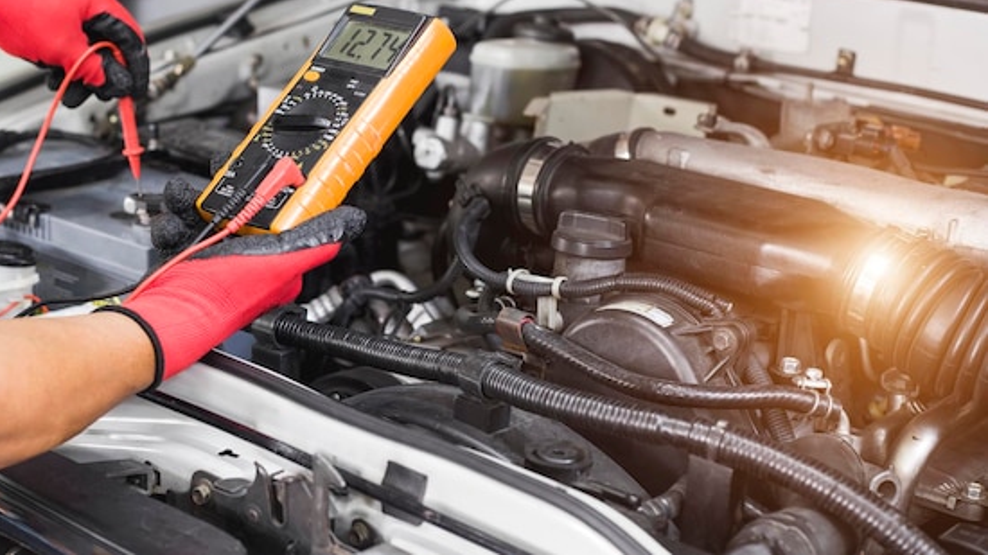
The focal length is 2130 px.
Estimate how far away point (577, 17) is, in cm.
206.7
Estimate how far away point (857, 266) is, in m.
1.488
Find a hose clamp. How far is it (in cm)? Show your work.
Position in the image: (530, 184)
Endpoints: (523, 225), (541, 144)
Size in the image = sqrt((541 - 523)^2 + (225 - 144)^2) = 83 px
Real size ≈ 6.4 cm
Distance from the camera = focal length * real size / size in the image = 2130 * 6.4 / 83 = 164.2 cm
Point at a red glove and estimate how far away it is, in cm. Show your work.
Position in the image: (232, 286)
Endpoints: (146, 333), (361, 212)
Size in the image = sqrt((361 - 146)^2 + (333 - 212)^2) = 247 px
Real size ≈ 16.7 cm
Distance from the camera = focal length * real size / size in the image = 2130 * 16.7 / 247 = 144.0 cm
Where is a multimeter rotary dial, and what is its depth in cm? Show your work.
Position in the image: (304, 124)
Endpoints: (263, 146), (347, 101)
Size in the image = sqrt((347 - 263)^2 + (146 - 101)^2) = 95 px
Real size ≈ 7.1 cm
Distance from the camera = focal length * real size / size in the image = 2130 * 7.1 / 95 = 159.2 cm
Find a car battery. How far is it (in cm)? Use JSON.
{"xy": [49, 218], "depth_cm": 173.8}
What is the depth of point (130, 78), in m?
1.715
